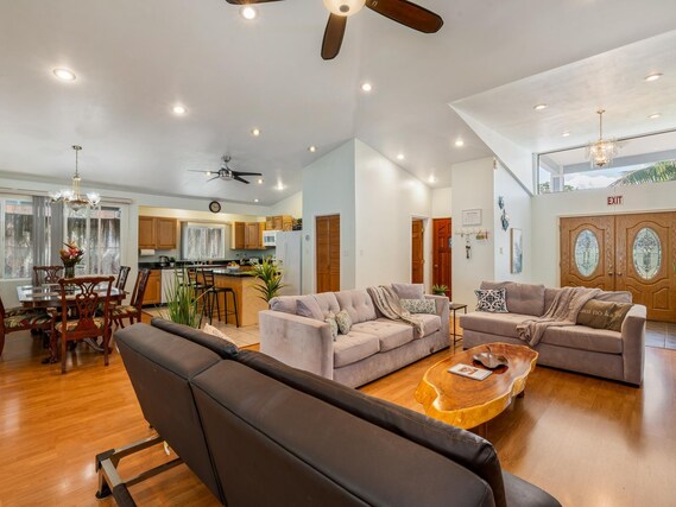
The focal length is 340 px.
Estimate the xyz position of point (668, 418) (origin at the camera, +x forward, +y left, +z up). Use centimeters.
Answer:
(258, -254, -127)

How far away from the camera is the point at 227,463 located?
1142mm

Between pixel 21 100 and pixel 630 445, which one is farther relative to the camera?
pixel 21 100

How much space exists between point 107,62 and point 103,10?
2.32 feet

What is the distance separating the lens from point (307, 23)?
309 cm

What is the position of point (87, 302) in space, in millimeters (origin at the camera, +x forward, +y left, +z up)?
(3759, 2768, -538)

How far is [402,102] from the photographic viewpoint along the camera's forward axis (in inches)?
179

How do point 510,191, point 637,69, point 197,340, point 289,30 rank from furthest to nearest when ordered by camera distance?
point 510,191 > point 637,69 > point 289,30 > point 197,340

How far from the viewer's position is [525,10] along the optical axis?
9.40 ft

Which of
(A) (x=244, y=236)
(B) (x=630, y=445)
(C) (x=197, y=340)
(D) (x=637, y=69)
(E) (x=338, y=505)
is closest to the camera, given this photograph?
(E) (x=338, y=505)

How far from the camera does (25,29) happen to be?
2.90 m

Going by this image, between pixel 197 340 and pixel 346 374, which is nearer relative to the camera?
pixel 197 340

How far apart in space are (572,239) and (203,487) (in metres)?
7.56

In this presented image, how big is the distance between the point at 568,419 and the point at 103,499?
10.2 feet

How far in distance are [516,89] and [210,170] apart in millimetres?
5287

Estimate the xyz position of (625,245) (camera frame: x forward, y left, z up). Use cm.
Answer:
(628, -538, 16)

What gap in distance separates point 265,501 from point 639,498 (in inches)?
80.7

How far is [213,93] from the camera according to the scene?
4.10m

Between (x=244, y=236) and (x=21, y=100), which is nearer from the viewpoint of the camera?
(x=21, y=100)

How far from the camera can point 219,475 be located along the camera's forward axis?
4.28 ft

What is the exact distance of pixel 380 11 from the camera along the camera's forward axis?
237cm

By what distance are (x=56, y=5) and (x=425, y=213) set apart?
658cm

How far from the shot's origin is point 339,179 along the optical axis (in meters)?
6.04
